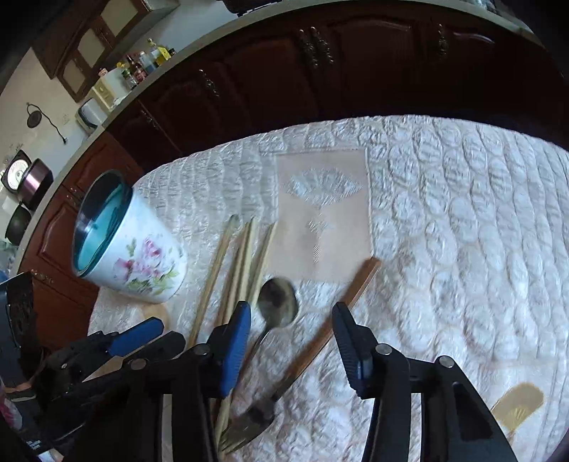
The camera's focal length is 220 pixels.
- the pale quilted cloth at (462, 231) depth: 14.7 cm.
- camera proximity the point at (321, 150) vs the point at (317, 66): The point at (321, 150).
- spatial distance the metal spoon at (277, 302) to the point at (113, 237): 15.8 cm.
